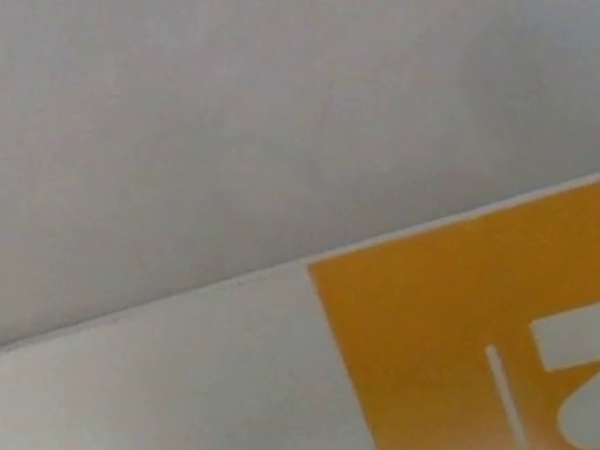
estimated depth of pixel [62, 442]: 117 millimeters.
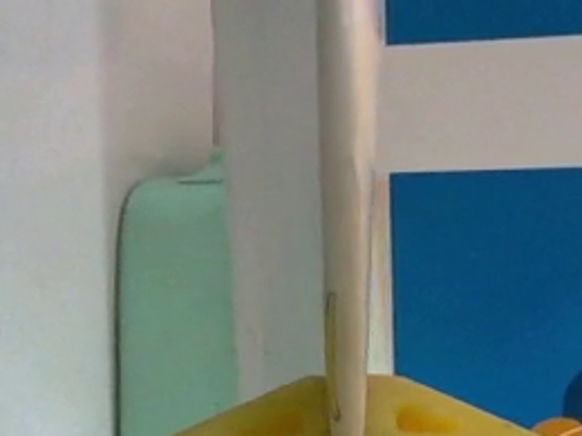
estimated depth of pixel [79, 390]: 488 millimeters.
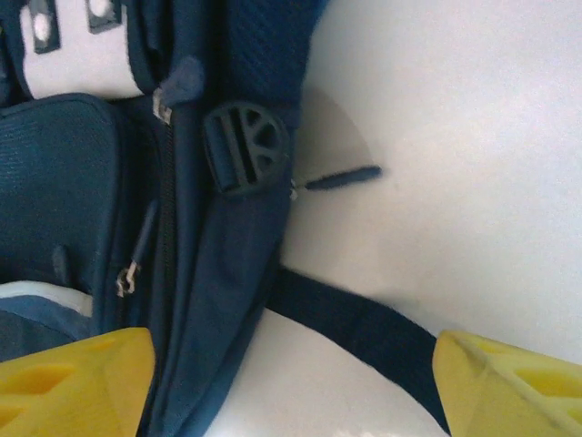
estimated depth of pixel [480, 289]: 129 millimeters.
